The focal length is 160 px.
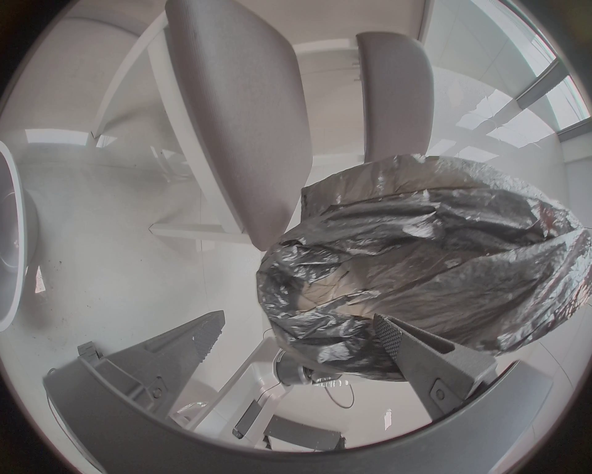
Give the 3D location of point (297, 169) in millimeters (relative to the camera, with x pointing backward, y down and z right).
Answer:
(-308, -138, 3)

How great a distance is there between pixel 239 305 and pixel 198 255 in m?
0.42

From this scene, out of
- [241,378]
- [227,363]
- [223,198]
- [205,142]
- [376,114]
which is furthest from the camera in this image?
[227,363]

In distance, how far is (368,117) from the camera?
0.34m

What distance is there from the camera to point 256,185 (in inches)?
6.98

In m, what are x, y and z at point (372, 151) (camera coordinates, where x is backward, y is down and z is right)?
(-0.401, -0.248, 0.221)

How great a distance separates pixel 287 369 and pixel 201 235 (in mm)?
341

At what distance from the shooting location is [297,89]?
28.0 cm

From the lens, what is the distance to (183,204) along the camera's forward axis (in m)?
0.50

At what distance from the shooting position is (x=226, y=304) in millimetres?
761

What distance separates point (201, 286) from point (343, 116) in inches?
41.76

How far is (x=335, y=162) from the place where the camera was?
0.48 m

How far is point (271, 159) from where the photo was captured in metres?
0.20

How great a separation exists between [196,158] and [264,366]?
0.40 m

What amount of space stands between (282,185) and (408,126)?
39.9cm

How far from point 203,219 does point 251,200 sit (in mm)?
536

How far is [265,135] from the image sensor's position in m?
0.18

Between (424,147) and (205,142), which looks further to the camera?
(424,147)

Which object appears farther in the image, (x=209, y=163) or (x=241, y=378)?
(x=241, y=378)

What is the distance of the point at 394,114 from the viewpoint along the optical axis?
311 mm

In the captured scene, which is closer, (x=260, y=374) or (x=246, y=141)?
(x=246, y=141)

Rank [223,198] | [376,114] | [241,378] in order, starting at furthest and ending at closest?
[376,114]
[241,378]
[223,198]

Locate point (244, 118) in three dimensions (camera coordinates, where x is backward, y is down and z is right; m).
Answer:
(-0.136, -0.122, -0.053)
